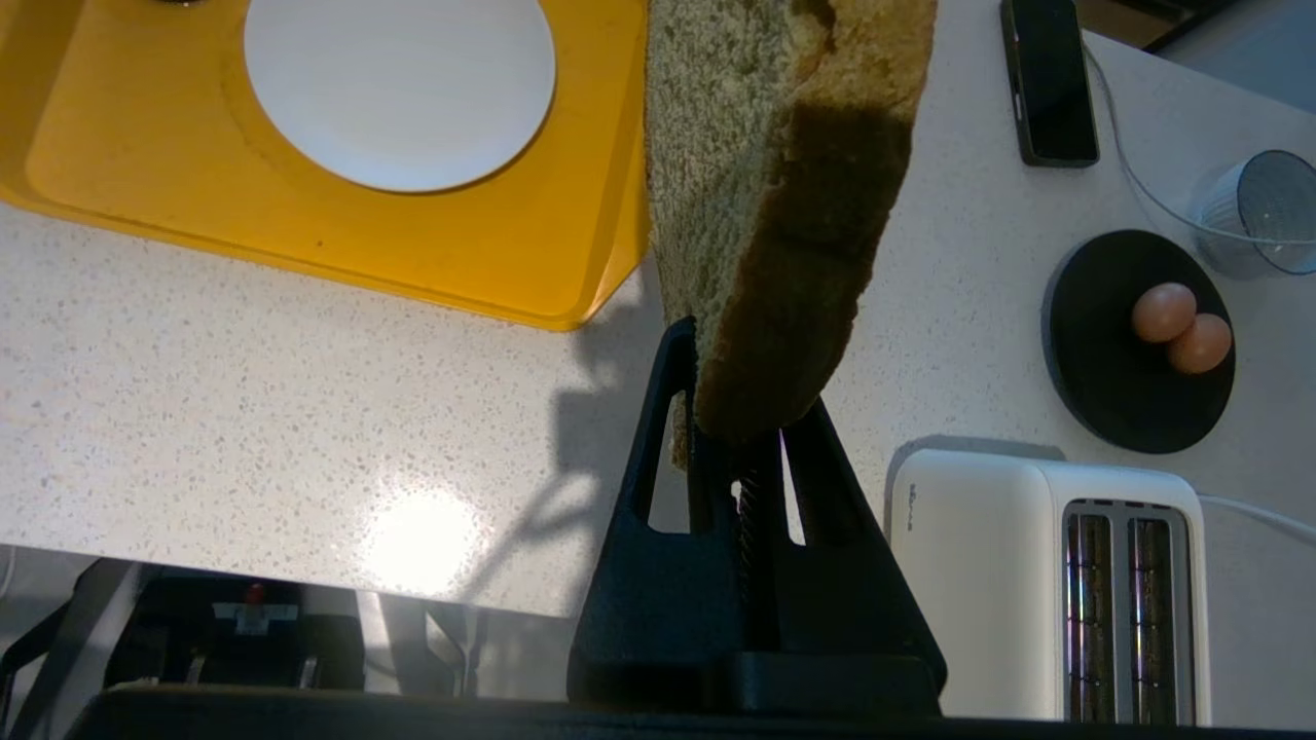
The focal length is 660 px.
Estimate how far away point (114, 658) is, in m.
0.859
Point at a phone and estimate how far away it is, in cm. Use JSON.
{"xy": [1049, 82], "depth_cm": 56.3}
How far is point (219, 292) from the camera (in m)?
0.422
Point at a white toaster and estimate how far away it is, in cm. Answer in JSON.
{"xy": [1038, 576], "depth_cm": 36.6}
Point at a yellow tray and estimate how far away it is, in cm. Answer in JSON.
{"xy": [309, 236], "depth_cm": 43.6}
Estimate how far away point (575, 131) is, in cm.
48.0
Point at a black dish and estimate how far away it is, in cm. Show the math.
Pixel: (1090, 371)
Edges: (1115, 230), (1160, 453)
Size in pixels = √((1160 - 1115)² + (453 - 230)²) = 227 px
Actual size ≈ 19.0 cm
Distance = focal length × actual size / size in pixels = 660 × 19.0 / 227 = 55.2 cm
